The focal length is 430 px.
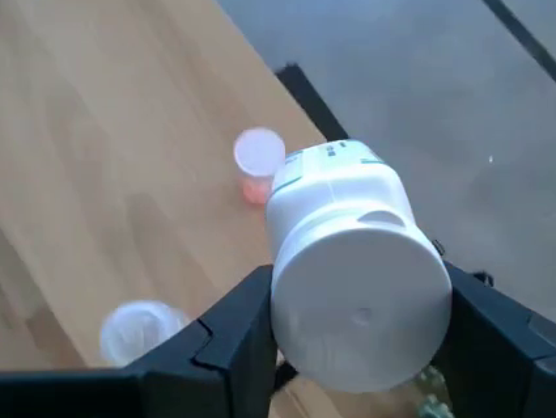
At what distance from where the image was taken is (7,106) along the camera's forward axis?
0.930 feet

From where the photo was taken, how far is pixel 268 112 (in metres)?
0.293

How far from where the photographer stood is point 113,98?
11.39 inches

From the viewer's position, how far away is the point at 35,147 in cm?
27.7

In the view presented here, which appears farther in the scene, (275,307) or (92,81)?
(92,81)

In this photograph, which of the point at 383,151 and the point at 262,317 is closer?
the point at 262,317

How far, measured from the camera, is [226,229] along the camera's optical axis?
0.269m

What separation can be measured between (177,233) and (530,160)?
145.4 cm

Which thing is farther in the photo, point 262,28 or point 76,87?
point 262,28

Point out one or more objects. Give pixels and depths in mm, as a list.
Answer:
- white medicine bottle [353, 256]: 83 mm

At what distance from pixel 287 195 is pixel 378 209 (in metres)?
0.028

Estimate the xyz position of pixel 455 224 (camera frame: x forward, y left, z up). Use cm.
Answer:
(129.0, -56.3, -5.0)

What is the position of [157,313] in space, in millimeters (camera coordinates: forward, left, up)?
(196, 54, -47)

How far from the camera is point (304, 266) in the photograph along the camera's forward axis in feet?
0.276

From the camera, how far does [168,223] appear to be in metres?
0.269

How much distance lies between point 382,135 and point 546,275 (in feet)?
2.237

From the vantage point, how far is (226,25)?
0.310 m

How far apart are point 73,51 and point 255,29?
4.162 feet
